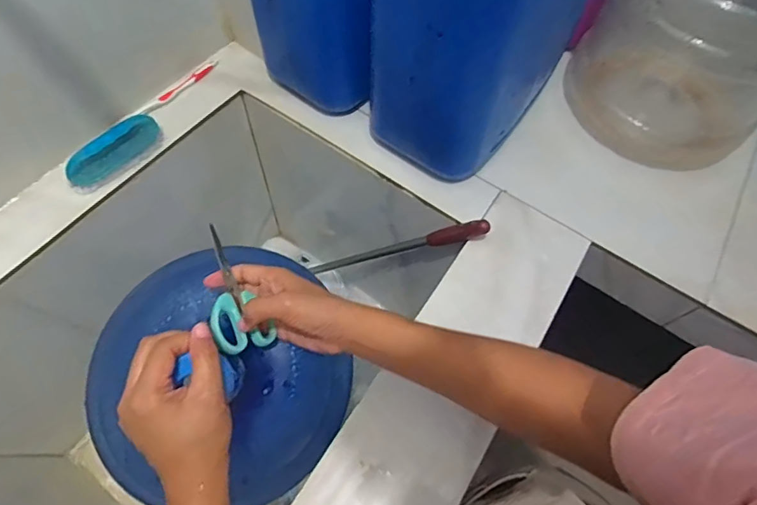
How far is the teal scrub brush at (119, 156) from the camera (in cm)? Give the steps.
Edge pixels: (68, 182), (157, 122)
Real size across the view: about 13.8 cm
Size in pixels = sqrt((157 - 68)^2 + (182 - 122)^2) = 107 px
Focal length: about 480 px
Distance = focal length * real size / size in pixels = 480 * 13.8 / 107 = 61.9 cm
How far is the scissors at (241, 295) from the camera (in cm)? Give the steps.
Edge pixels: (209, 225), (268, 345)
Real size across the view: about 12.0 cm
Size in pixels = sqrt((268 - 209)^2 + (345 - 225)^2) = 134 px
Distance = focal length * real size / size in pixels = 480 * 12.0 / 134 = 43.0 cm
